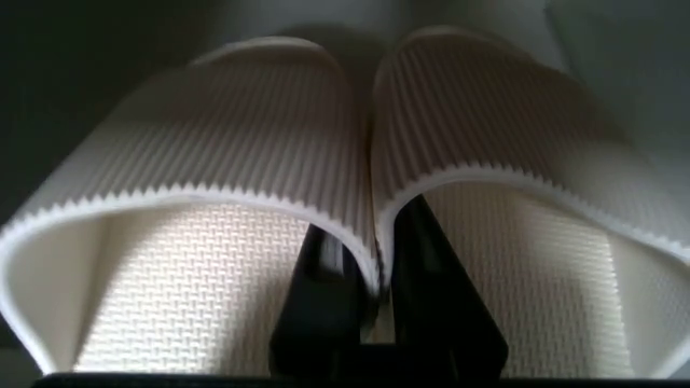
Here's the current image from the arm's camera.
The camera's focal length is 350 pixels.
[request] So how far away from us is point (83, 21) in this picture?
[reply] About 23.1 cm
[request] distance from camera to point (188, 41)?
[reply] About 23.4 cm
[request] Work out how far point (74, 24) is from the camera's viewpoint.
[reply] About 23.0 cm
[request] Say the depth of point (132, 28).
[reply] About 22.5 cm
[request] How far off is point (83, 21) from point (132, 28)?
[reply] About 3.7 cm
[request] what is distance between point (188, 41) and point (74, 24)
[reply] About 7.4 cm
